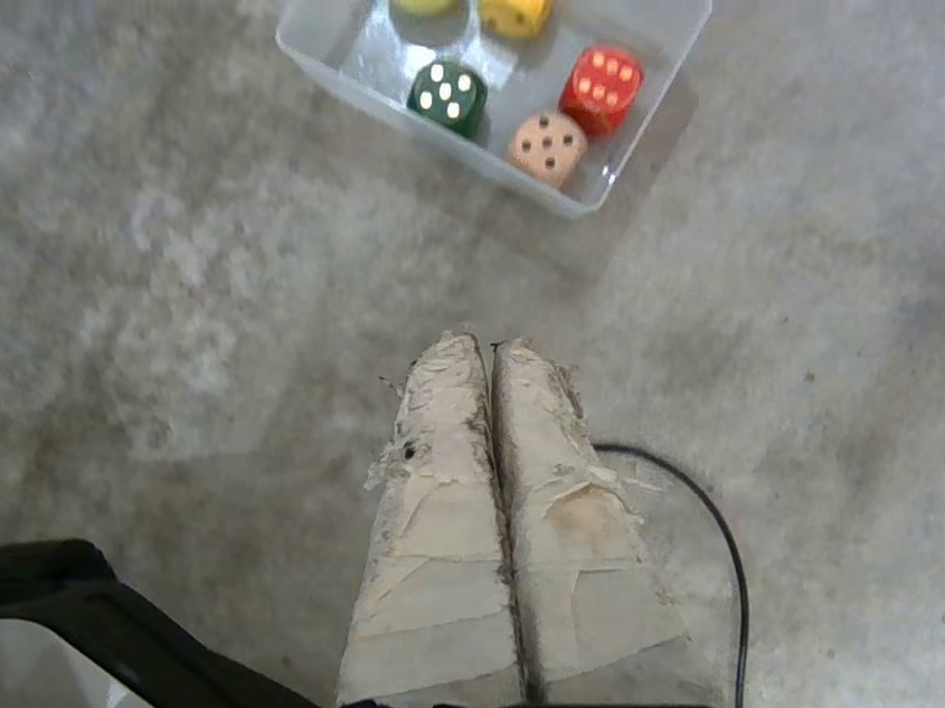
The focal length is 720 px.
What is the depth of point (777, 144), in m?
0.564
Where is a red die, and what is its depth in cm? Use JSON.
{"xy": [603, 85], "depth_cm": 52.1}
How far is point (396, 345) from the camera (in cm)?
58.5
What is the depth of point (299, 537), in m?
0.590
